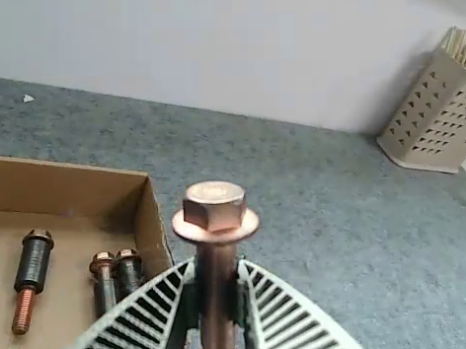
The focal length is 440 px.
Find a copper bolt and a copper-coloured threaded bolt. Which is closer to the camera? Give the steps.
Copper bolt: pixel (215, 219), depth ~ 11.2 cm
Copper-coloured threaded bolt: pixel (27, 295), depth ~ 28.1 cm
Depths: 11.2 < 28.1
Closer to the camera: copper bolt
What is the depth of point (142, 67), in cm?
49.0
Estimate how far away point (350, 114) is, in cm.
65.0
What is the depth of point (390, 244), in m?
0.502
